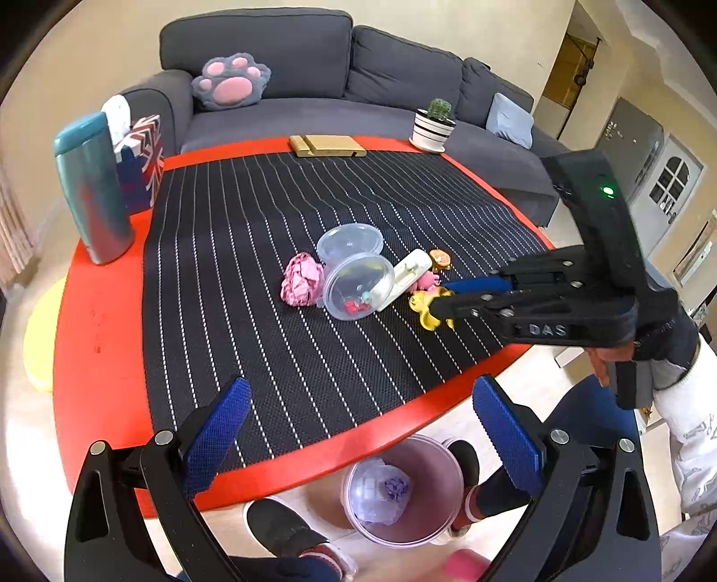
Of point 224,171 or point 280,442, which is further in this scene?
point 224,171

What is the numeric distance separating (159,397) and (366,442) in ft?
0.496

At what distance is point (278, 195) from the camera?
12.68 inches

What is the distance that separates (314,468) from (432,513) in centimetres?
41.1

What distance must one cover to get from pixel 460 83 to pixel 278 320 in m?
1.587

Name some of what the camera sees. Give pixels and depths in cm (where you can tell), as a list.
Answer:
- pink crumpled wrapper (300, 280): 20.3 cm
- wooden stand (327, 146): 42.4 cm
- potted cactus (433, 126): 49.8 cm
- grey sofa (314, 67)
- yellow toy (424, 309): 21.0 cm
- pink bin (430, 519): 37.7 cm

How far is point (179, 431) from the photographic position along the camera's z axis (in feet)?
0.226

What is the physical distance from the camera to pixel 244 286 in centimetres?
22.6

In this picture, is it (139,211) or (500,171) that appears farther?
(500,171)

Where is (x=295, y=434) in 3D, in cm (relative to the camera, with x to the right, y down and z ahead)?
(-4.3, 8.6, 16.2)

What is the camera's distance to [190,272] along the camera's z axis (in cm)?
22.0

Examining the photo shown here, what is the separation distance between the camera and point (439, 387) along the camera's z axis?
0.673ft

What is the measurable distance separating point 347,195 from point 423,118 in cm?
33.5

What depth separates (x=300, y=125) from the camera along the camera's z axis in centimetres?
61.8

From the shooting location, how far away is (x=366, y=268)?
203 millimetres

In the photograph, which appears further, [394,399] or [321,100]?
[321,100]

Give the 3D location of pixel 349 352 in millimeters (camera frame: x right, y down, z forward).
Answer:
(-9, 38, 209)

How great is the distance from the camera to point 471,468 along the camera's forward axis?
536 millimetres
